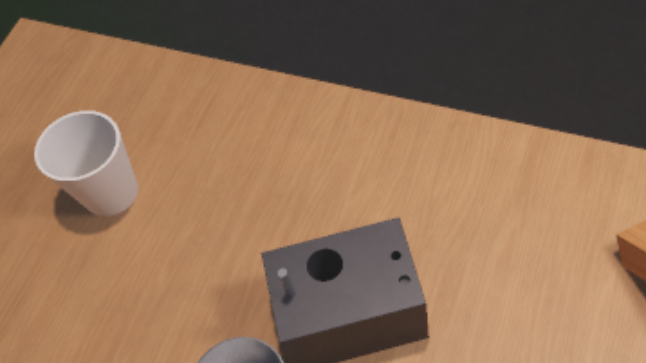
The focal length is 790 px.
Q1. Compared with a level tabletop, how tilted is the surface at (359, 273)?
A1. 0 deg

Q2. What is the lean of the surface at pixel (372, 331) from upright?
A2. 0 deg

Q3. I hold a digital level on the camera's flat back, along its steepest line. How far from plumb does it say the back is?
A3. 55 deg

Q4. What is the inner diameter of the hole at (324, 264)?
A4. 3 cm

